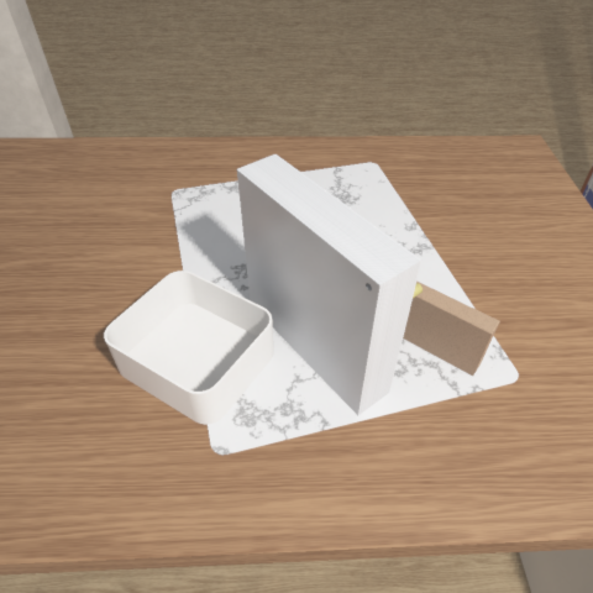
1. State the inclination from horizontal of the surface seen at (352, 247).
0°
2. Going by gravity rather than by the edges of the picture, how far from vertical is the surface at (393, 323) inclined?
0°
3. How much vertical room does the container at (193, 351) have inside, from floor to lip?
4.6 cm
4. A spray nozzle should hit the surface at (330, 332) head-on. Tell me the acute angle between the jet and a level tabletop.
0°
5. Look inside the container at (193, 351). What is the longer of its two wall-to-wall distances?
11.8 cm
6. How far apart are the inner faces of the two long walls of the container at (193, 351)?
10.3 cm
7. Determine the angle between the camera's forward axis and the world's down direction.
43°
